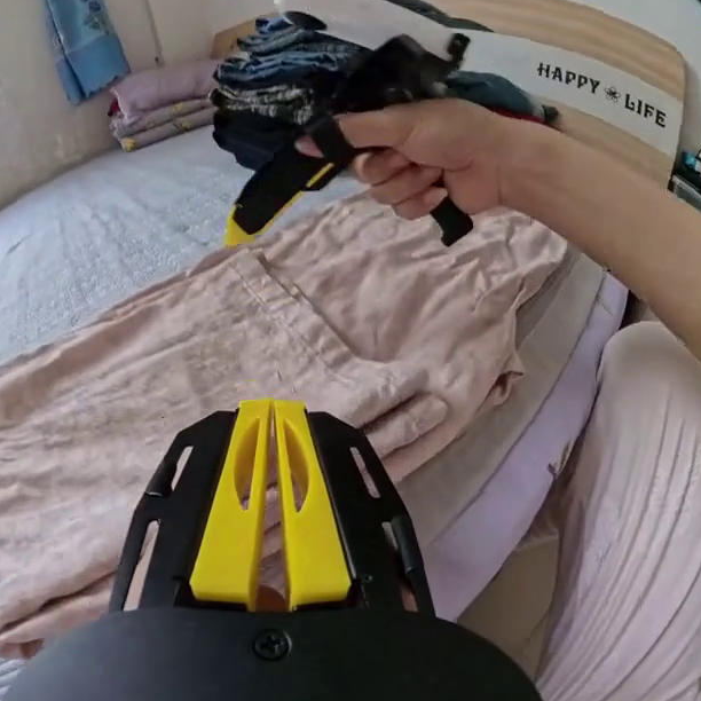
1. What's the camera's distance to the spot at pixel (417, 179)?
7.3 in, roughly.
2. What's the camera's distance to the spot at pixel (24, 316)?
14.6 in, roughly.
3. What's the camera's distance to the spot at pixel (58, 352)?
10.2 in, roughly.
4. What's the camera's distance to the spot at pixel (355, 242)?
16.4 in, roughly.
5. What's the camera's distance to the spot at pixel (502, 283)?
13.5 in, roughly.
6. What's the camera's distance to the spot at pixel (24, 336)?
13.2 in, roughly.
